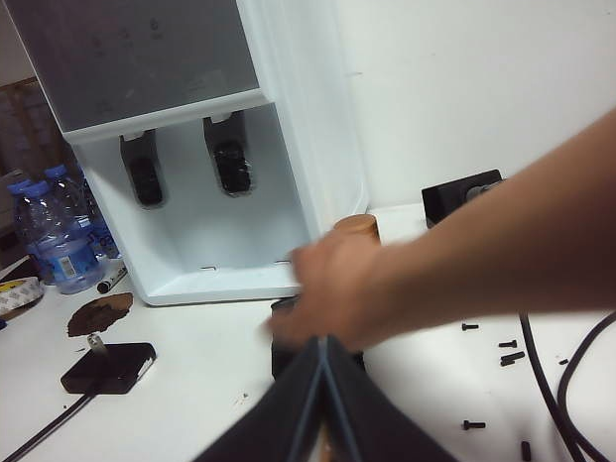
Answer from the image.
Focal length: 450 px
### What distance is pixel (x=165, y=383) from the camera at?
1. 23 inches 2. 16 inches
2

### What's the distance from my viewpoint to pixel (x=347, y=80)?
1. 40 inches 2. 24 inches
2

### I'd like the distance from the camera to pixel (x=469, y=229).
1. 4 inches 2. 7 inches
2

